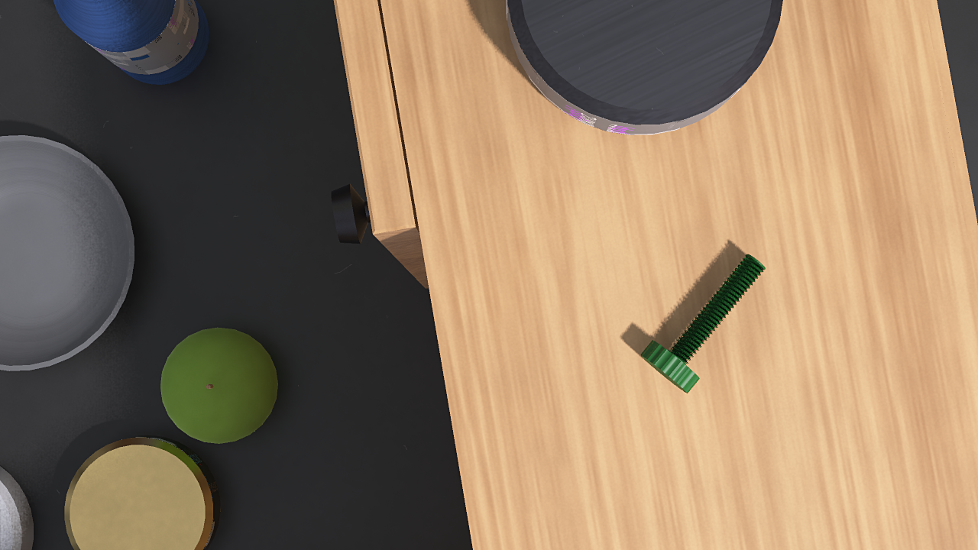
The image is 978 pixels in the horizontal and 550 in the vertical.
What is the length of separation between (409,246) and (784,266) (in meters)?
0.153

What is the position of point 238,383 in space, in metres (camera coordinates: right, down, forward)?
(-0.140, 0.061, 1.004)

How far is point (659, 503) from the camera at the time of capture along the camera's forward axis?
0.578 meters

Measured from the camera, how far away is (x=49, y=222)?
3.487 ft

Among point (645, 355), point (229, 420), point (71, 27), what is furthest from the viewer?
point (229, 420)

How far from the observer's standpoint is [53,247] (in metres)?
1.062

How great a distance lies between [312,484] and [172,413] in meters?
0.098

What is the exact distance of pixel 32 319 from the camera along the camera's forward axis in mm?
1060

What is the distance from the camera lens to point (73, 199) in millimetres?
1061

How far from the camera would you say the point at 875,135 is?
58.3 centimetres

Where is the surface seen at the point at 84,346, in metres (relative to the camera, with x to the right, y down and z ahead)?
(-0.231, 0.041, 1.032)

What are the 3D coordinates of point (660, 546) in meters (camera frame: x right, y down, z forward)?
(0.055, 0.087, 0.577)

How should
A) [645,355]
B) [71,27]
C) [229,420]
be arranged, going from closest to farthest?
[645,355], [71,27], [229,420]

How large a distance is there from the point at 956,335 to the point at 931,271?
0.072ft

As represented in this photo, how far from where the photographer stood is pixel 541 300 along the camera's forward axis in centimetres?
58.1

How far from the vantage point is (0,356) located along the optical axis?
104.0 cm

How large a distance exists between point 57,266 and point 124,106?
10.3 centimetres

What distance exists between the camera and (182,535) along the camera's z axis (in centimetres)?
102.4

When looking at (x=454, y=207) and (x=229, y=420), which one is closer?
(x=454, y=207)

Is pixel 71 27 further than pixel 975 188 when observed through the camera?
No

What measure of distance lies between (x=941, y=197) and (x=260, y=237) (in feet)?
1.838

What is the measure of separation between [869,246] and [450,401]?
0.472 ft
